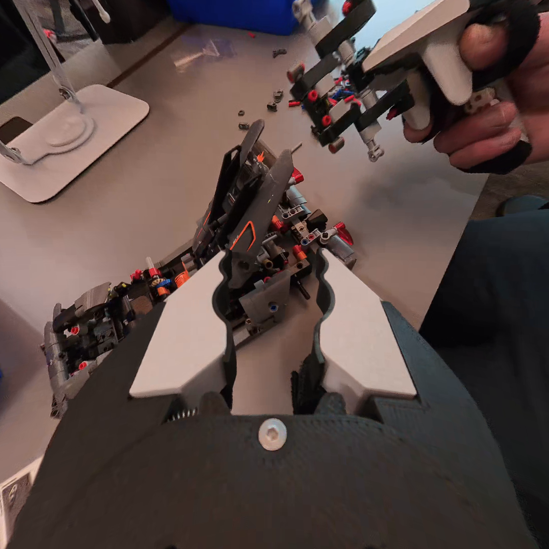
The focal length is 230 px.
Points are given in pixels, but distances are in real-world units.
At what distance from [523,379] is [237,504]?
34.8 centimetres

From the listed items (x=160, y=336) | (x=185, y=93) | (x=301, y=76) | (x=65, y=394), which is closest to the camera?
(x=160, y=336)

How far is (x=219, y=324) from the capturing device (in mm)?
81

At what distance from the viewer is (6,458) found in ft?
0.64

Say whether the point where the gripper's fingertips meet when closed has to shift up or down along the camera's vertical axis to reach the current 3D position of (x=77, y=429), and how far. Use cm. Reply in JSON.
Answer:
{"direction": "down", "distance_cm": 5.2}

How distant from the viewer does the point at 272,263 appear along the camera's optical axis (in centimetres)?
22.1

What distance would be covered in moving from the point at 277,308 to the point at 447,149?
8.25 inches

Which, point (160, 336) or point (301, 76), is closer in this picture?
point (160, 336)

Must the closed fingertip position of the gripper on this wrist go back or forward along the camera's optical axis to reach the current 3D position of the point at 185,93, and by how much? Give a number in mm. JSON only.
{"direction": "forward", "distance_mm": 225}

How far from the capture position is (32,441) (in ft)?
0.65

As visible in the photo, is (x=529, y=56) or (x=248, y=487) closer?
(x=248, y=487)

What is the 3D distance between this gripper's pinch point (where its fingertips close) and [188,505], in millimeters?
126

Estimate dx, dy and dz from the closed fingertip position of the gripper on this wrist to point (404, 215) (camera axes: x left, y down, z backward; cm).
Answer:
(-13.9, -4.8, -9.5)

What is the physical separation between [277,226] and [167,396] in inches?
7.37

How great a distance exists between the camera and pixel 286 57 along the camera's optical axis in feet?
1.27

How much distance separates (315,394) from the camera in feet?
0.60

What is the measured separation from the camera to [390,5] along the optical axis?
1.358ft

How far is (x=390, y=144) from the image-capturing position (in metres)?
0.29

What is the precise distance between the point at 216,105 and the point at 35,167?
10.99 inches

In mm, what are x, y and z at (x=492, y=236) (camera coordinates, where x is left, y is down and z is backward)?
(-314, -55, -331)

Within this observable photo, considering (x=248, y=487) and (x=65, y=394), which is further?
(x=65, y=394)

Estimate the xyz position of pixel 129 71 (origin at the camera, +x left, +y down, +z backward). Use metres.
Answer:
(0.266, -0.370, -0.421)

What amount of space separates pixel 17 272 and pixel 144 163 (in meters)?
0.20

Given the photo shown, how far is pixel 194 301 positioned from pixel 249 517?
6.7cm

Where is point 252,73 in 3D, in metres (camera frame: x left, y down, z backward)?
(0.036, -0.329, -0.378)

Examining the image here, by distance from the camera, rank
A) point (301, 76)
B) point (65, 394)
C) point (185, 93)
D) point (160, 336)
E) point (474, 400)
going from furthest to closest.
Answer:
point (185, 93)
point (474, 400)
point (65, 394)
point (301, 76)
point (160, 336)

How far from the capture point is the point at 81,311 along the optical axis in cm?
18.8
